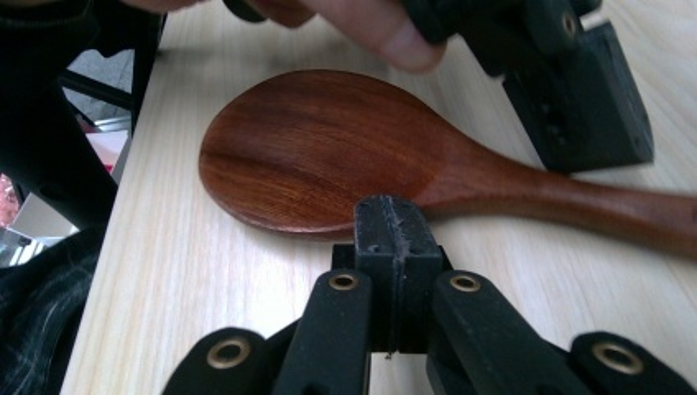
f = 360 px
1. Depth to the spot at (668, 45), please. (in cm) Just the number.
14.9
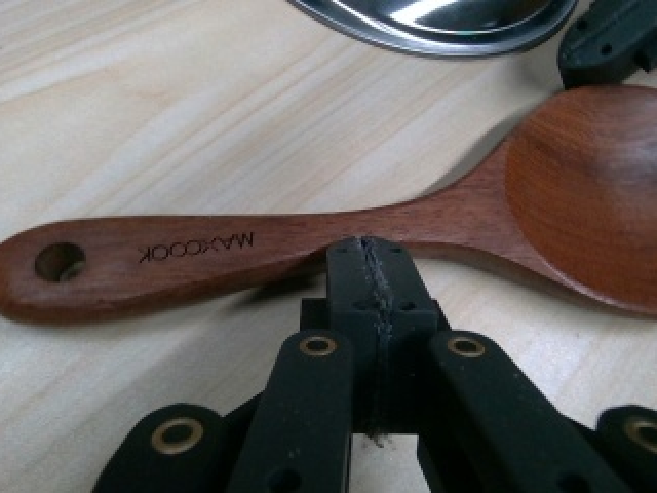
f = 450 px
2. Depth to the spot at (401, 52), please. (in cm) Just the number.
15.3
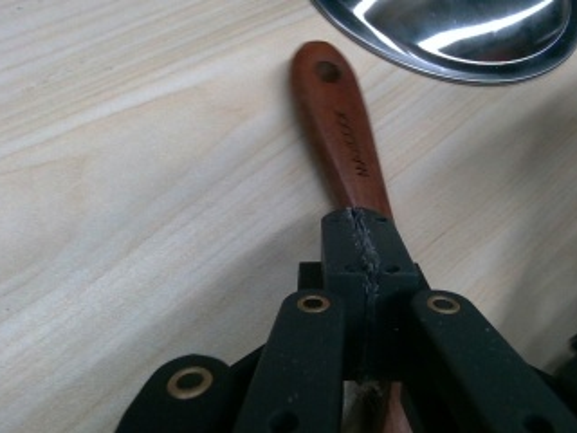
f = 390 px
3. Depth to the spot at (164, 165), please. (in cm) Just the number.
12.9
